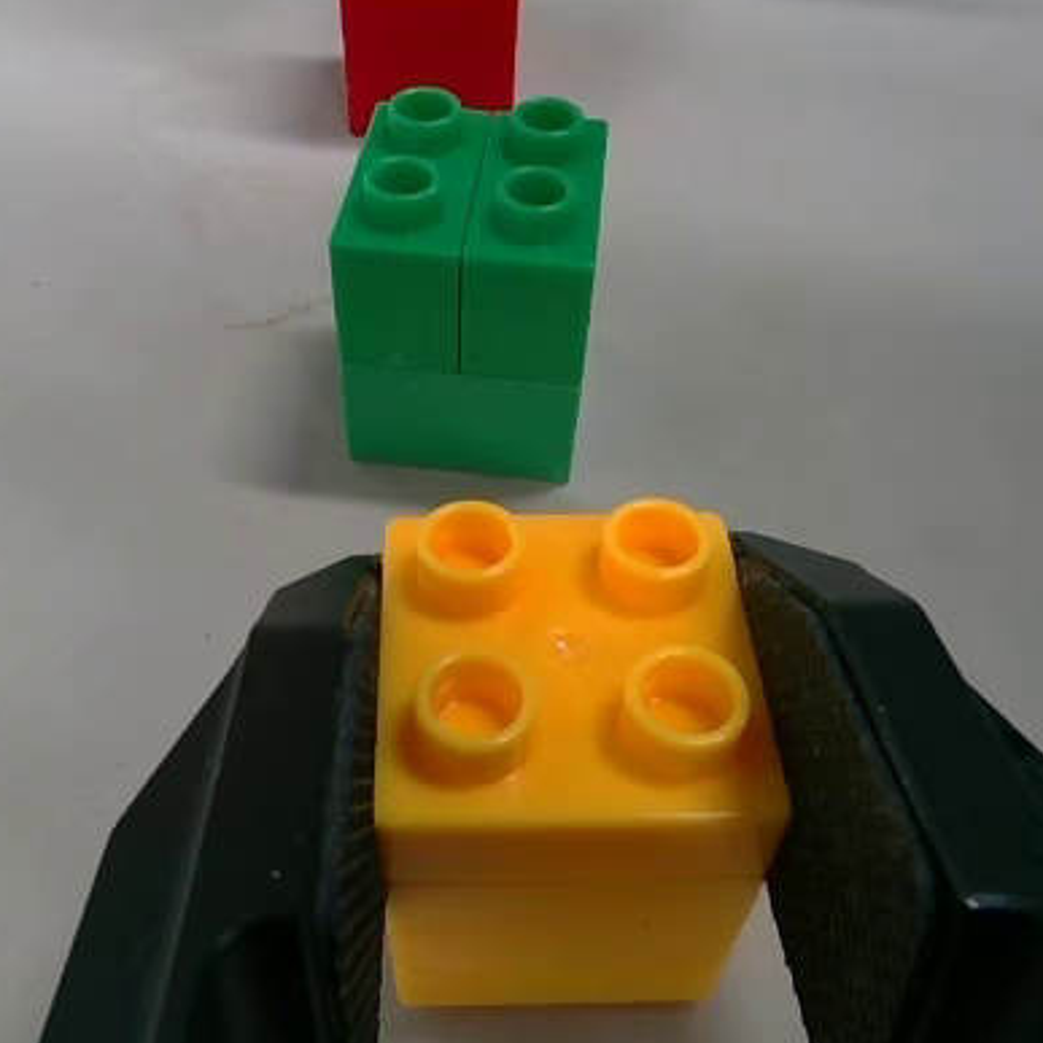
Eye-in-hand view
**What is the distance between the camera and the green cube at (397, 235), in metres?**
0.125 m

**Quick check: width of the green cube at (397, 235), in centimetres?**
1.5 cm

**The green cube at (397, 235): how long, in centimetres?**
3.7 cm

